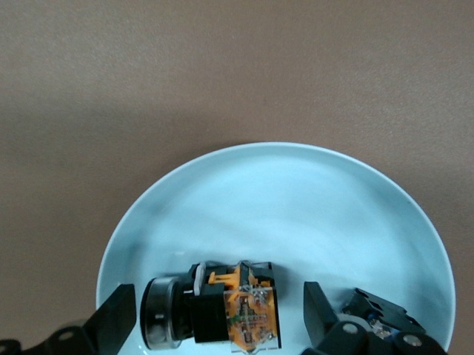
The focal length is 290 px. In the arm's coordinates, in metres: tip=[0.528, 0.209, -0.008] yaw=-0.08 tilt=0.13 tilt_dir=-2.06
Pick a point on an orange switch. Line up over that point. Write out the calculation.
Orange switch: at (223, 305)
Going straight down, the gripper lands at: (221, 289)
Gap right in the image: about 0.005 m
Gap up in the image: about 0.010 m, after correcting for the viewing angle (in raw pixels, the point is below the landing spot)
Image right, in the arm's axes = (cos(yaw), sin(yaw)) = (cos(-0.08), sin(-0.08)) = (0.997, -0.080)
Image up, in the arm's axes = (-sin(yaw), cos(yaw)) = (0.080, 0.997)
Move = gap right * image right + gap up * image up = 0.005 * (0.997, -0.080) + 0.010 * (0.080, 0.997) = (0.006, 0.010) m
Goal = tip + move = (0.528, 0.209) + (0.006, 0.010) = (0.534, 0.219) m
Distance to move = sqrt(0.006^2 + 0.010^2) = 0.012 m
Lined up already (within 0.02 m)? 0.012 < 0.02, so yes
